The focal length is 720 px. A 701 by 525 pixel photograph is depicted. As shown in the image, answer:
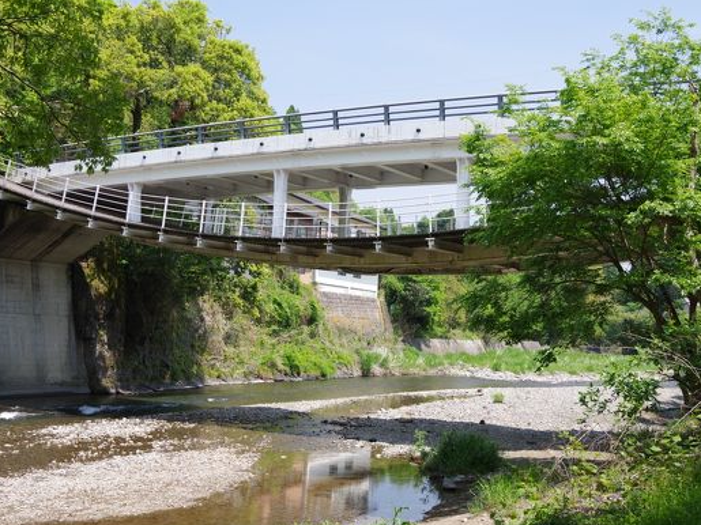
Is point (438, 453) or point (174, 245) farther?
point (174, 245)

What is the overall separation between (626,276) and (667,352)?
8.51 ft

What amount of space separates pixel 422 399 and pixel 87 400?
1138 cm

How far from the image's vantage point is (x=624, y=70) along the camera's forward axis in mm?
12035

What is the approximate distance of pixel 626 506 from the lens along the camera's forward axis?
5.49 meters

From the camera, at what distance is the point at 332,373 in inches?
1414

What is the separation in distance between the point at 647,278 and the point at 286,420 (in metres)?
10.6

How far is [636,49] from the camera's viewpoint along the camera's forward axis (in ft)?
39.4

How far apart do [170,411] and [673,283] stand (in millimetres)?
14513

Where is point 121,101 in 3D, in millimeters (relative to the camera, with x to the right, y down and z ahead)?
(-2284, -1611, 7210)

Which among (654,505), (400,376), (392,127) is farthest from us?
(400,376)

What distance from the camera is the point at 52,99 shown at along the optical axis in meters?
7.38

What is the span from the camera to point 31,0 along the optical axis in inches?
258

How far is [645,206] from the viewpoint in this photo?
32.4ft

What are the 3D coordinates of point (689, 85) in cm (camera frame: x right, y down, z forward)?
(545, -286, 1169)

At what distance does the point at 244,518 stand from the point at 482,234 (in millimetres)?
6146

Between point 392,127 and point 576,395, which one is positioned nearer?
point 392,127

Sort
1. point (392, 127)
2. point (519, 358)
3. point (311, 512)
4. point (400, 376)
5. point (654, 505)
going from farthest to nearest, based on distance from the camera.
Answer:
point (519, 358) > point (400, 376) > point (392, 127) > point (311, 512) > point (654, 505)

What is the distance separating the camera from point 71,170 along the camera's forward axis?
86.6 ft

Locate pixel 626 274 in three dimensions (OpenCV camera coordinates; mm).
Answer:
(4248, 178, 11145)

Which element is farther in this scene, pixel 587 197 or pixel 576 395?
pixel 576 395

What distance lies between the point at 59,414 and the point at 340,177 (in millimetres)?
10590

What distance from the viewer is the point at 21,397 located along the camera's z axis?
2303 centimetres
